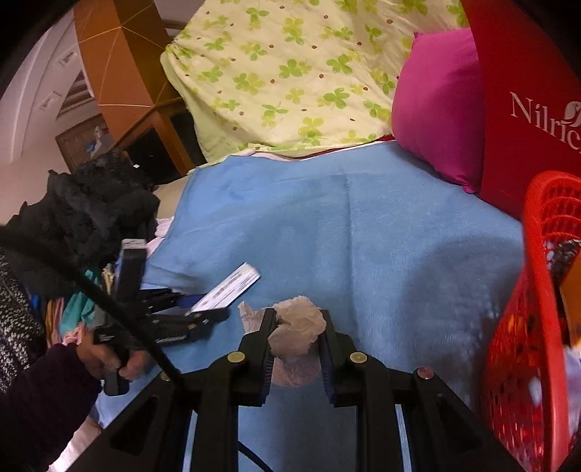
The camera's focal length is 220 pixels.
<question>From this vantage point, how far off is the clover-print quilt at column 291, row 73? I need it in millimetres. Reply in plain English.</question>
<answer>I'd estimate 677 mm.</answer>
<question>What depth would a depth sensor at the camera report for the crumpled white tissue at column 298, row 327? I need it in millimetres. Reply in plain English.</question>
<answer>Its depth is about 99 mm.</answer>
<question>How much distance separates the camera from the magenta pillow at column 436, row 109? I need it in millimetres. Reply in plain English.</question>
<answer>270 mm or so.</answer>
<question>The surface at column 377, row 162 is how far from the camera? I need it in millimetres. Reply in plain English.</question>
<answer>468 mm, roughly.</answer>
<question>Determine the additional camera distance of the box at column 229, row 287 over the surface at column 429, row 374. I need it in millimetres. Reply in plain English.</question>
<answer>Just about 229 mm.</answer>
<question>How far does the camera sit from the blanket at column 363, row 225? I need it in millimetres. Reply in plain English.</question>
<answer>Roughly 311 mm from the viewpoint.</answer>
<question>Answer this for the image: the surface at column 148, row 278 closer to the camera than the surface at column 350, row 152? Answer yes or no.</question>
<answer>yes</answer>
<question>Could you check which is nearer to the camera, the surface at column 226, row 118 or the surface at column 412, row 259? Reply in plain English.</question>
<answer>The surface at column 412, row 259 sits closer.</answer>
